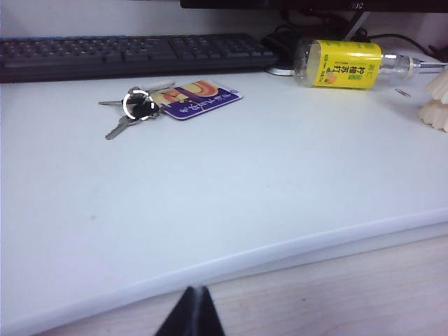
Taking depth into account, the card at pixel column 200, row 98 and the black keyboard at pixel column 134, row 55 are five inches apart.
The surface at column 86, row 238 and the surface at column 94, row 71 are eleven inches apart.
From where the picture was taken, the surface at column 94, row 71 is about sixteen inches away.
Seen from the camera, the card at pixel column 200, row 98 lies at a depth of fifteen inches.
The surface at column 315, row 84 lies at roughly eighteen inches from the camera.
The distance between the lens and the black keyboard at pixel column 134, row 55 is seventeen inches.
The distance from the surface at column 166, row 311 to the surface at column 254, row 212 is four inches.
